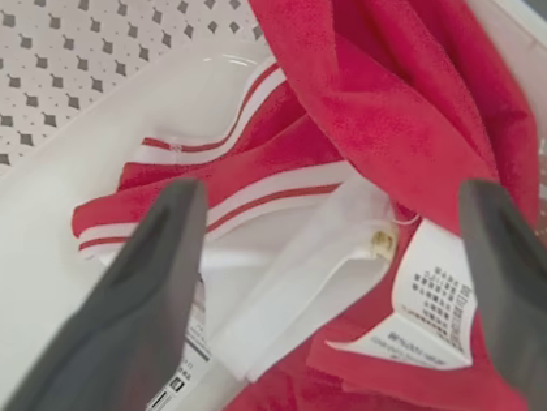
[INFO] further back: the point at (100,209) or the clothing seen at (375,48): The point at (100,209)
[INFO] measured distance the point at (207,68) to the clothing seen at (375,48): 12.9 centimetres
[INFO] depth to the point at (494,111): 18.3 centimetres
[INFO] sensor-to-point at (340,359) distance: 18.7 centimetres
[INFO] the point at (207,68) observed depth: 29.3 centimetres
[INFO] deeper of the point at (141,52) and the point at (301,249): The point at (141,52)
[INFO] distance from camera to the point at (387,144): 16.5 centimetres
